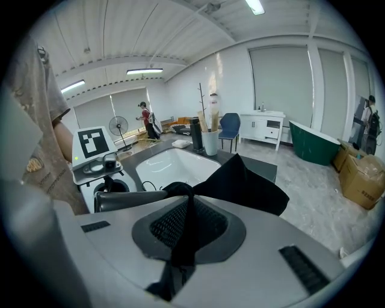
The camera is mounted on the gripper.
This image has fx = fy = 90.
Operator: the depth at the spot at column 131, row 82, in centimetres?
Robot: 317.8 centimetres.
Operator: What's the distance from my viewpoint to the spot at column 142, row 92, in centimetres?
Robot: 368.9 centimetres.
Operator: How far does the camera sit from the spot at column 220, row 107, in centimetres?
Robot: 283.7 centimetres.
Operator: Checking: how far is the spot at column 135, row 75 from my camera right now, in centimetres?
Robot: 288.4 centimetres.
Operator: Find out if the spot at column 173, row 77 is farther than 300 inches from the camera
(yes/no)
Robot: No.
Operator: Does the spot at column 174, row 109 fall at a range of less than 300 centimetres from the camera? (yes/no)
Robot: No.
